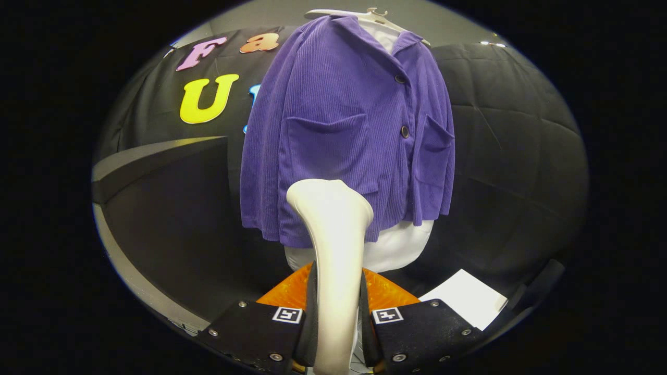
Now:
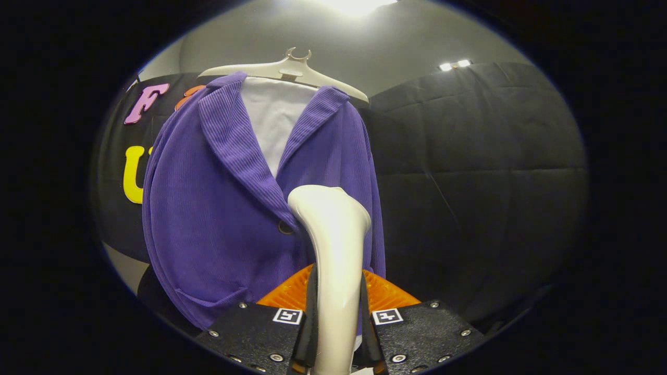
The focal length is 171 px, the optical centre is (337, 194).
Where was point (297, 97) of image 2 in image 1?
[390, 32]
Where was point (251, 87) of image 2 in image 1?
[361, 21]
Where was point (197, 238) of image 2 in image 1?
[341, 78]
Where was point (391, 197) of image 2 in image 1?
hidden
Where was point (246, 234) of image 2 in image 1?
[378, 80]
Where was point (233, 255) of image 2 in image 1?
[367, 91]
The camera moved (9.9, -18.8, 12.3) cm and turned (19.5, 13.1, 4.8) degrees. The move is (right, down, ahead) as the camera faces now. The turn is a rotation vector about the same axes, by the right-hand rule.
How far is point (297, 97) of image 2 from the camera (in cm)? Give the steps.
In image 1: (390, 32)
Lens distortion: too large to triangulate
Depth ≈ 23.2 cm
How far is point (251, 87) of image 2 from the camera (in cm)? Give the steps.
In image 1: (361, 21)
Lens distortion: too large to triangulate
Depth ≈ 19.2 cm
